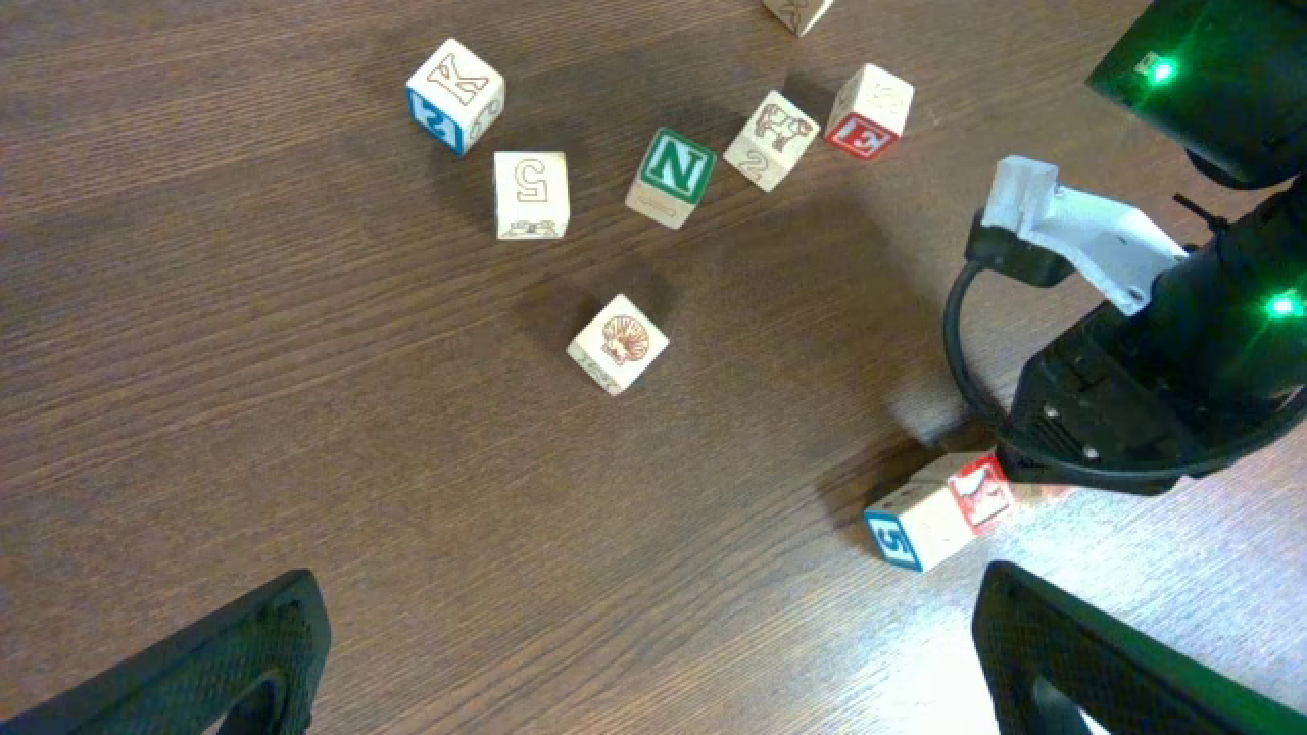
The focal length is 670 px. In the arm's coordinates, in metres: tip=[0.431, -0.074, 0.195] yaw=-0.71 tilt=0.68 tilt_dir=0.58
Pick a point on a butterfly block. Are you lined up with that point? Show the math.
Butterfly block: at (619, 344)
Where the gripper would land if lowered straight down: (551, 531)
Error right in the picture ≈ 0.024 m
Error up in the picture ≈ 0.079 m
Picture right, in the arm's axes = (cos(yaw), sin(yaw)) = (cos(-0.71), sin(-0.71)) = (0.758, -0.652)
Picture up, in the arm's axes = (-sin(yaw), cos(yaw)) = (0.652, 0.758)
Move = error right × picture right + error up × picture up = 0.024 × (0.758, -0.652) + 0.079 × (0.652, 0.758) = (0.070, 0.044) m
Goal = tip + move = (0.431, -0.074) + (0.070, 0.044) = (0.501, -0.030) m
Distance to move = √(0.070² + 0.044²) = 0.083 m
Lined up (within 0.02 m)? 0.083 ≥ 0.02, so no
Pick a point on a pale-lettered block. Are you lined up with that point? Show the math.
Pale-lettered block: at (456, 84)
Where the gripper would land if lowered straight down: (551, 531)
Error right in the picture ≈ -0.050 m
Error up in the picture ≈ 0.187 m
Picture right, in the arm's axes = (cos(yaw), sin(yaw)) = (cos(-0.71), sin(-0.71)) = (0.758, -0.652)
Picture up, in the arm's axes = (-sin(yaw), cos(yaw)) = (0.652, 0.758)
Move = error right × picture right + error up × picture up = -0.050 × (0.758, -0.652) + 0.187 × (0.652, 0.758) = (0.084, 0.174) m
Goal = tip + move = (0.431, -0.074) + (0.084, 0.174) = (0.515, 0.100) m
Distance to move = √(0.084² + 0.174²) = 0.193 m
Lined up (within 0.02 m)? 0.193 ≥ 0.02, so no
